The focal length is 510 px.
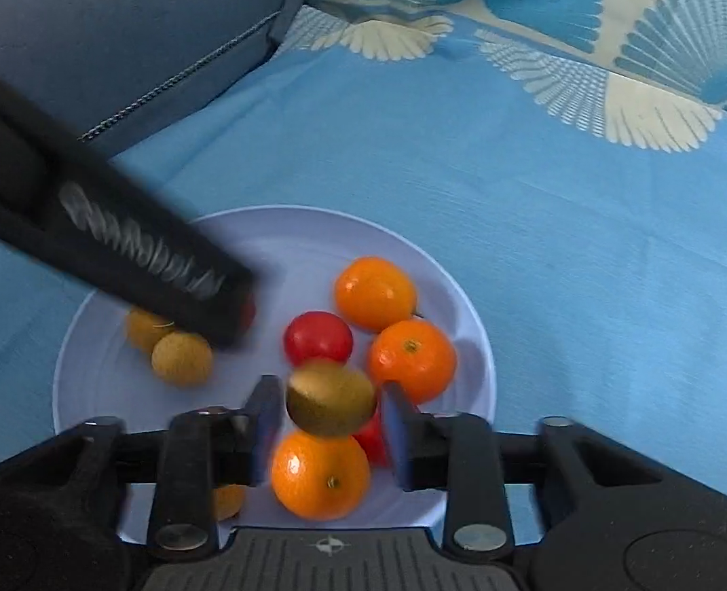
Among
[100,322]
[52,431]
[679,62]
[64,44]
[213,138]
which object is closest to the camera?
[52,431]

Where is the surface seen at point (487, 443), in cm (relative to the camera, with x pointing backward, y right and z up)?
(-8.6, 2.2, -2.6)

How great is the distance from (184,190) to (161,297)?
230mm

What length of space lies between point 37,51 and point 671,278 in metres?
0.43

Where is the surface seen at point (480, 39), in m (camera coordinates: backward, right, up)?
(-0.451, 0.119, 0.252)

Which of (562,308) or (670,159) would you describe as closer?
(562,308)

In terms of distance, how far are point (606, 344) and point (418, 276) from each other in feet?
0.36

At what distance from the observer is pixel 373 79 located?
412mm

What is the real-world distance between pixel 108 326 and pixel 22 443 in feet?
0.24

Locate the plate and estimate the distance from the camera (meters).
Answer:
[446,278], 0.243 meters

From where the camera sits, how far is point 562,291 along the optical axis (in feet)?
0.91

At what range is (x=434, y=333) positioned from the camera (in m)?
0.22

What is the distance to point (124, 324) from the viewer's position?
8.97 inches

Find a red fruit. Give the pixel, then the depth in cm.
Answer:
(319, 337), 22.0 cm

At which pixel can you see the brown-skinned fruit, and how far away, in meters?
(331, 400), 0.126 meters

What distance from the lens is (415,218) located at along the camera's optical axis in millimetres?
306

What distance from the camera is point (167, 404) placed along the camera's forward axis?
21.2 centimetres

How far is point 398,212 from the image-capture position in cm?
30.9

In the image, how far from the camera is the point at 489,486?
0.07 metres

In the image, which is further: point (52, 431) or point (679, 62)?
point (679, 62)
